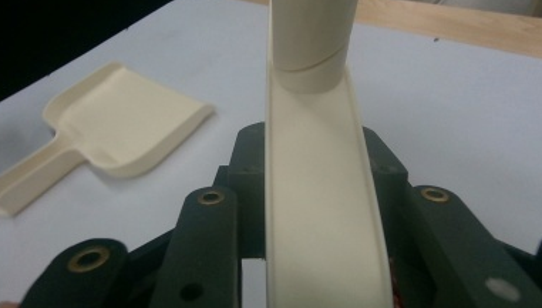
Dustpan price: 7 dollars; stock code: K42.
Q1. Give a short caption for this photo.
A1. Gripper at work near a cream dustpan

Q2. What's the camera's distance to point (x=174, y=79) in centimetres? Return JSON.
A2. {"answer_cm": 34.0}

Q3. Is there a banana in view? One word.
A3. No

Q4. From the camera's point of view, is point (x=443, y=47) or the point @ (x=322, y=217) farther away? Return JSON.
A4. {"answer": "point (x=443, y=47)"}

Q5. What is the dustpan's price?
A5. The dustpan's price is 7 dollars.

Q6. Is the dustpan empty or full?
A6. The dustpan is empty.

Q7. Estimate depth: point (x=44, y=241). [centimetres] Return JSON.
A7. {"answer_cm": 23.3}

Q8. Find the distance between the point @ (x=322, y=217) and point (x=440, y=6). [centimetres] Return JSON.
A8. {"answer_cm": 39.3}

